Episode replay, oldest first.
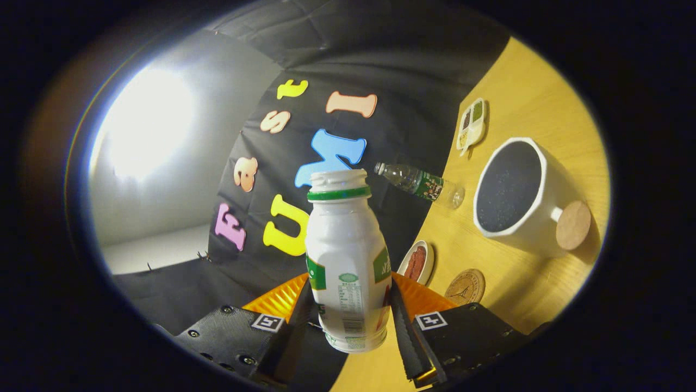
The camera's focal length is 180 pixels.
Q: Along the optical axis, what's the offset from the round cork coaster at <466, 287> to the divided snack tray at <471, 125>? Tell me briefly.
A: by 16.2cm
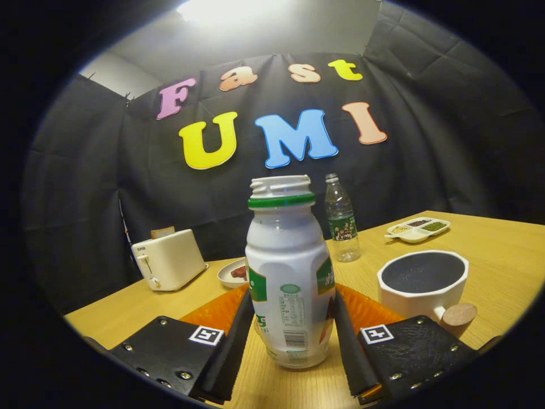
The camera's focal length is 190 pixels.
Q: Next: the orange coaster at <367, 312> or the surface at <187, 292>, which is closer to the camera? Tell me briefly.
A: Going with the orange coaster at <367, 312>.
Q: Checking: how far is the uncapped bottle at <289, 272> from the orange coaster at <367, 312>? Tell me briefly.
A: ~5.3cm
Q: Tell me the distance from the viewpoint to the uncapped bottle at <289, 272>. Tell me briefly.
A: Around 8.7cm.
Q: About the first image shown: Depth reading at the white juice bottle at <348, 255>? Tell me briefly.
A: Roughly 8.9cm.
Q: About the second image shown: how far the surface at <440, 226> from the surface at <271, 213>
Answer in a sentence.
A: My estimate is 50.5cm.
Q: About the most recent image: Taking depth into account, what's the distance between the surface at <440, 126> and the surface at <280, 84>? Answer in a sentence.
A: They're about 90.9cm apart.
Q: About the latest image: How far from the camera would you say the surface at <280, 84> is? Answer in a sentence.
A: It's 81.2cm away.
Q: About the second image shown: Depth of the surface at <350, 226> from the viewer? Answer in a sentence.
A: I'd estimate 37.2cm.
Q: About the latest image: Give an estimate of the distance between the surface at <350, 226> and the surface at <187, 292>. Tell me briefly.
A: Somewhere around 42.0cm.
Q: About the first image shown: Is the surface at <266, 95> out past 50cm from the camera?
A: yes
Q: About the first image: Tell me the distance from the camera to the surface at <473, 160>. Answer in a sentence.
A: The surface at <473, 160> sits about 34.5cm away.
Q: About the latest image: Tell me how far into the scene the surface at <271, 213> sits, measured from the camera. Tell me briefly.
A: 9.4cm from the camera.
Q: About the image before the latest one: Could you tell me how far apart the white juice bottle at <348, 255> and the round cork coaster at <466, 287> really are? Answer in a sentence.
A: My estimate is 22.7cm.
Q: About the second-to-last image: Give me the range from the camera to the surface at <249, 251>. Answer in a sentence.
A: Its depth is about 88.4cm.
